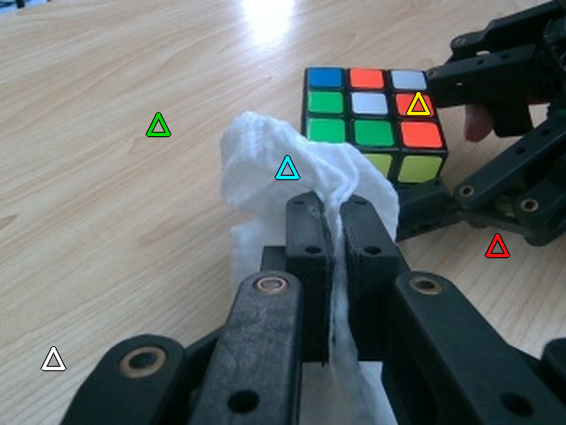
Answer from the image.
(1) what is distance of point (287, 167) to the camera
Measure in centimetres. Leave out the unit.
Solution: 10.5
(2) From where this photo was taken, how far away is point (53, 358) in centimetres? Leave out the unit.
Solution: 14.7
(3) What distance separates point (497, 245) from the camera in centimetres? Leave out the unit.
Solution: 19.5
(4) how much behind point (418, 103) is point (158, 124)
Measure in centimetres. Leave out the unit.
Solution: 7.3
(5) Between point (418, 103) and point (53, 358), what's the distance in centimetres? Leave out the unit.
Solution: 17.7
